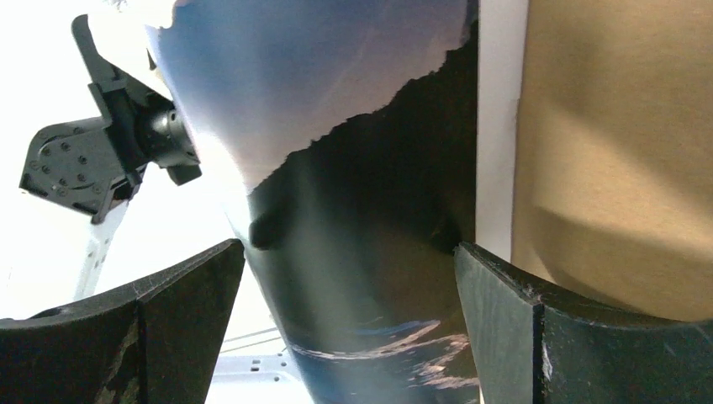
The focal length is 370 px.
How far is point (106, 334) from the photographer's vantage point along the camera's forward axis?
0.227 ft

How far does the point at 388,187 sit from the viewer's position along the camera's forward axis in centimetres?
12.4

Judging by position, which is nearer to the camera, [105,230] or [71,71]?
[105,230]

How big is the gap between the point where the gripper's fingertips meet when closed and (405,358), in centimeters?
6.1

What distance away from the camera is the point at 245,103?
105 millimetres

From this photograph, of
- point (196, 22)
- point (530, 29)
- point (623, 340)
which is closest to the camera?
point (623, 340)

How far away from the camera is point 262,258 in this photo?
0.457 ft

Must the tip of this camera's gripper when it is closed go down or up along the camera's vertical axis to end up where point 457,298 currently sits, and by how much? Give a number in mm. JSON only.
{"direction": "down", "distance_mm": 24}

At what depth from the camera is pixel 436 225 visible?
5.42 inches

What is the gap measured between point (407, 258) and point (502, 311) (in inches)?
1.86

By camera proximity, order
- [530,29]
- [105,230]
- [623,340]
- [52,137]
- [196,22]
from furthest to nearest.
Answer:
[105,230], [52,137], [530,29], [196,22], [623,340]

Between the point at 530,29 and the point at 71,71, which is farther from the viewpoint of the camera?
the point at 71,71

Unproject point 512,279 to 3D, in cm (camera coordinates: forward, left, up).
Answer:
(9.7, -4.0, -2.1)

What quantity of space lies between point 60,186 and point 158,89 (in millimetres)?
105

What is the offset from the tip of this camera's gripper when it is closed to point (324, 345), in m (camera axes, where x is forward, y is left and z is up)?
(0.010, 0.011, -0.045)

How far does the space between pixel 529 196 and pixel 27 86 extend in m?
0.560

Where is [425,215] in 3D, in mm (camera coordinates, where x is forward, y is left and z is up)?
(133, -23, -5)

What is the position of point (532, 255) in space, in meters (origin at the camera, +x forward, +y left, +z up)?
(0.153, -0.072, -0.023)

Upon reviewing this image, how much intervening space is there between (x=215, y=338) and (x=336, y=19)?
0.105 meters

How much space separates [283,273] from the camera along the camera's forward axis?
0.140 m

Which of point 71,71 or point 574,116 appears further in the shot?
point 71,71

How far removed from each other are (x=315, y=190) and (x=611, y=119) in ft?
0.282

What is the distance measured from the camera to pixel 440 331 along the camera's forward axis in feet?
0.536

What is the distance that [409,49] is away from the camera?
103mm

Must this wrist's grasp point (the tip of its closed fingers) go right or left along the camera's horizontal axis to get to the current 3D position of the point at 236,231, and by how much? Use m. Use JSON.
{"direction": "left", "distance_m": 0.042}

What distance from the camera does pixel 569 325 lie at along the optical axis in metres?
0.066
